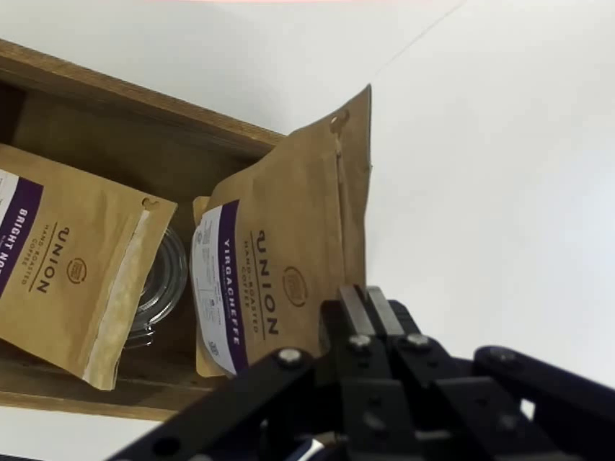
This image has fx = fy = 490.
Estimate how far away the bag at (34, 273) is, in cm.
33.3
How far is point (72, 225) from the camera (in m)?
0.334
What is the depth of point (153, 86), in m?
0.449
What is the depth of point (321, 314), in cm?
15.3
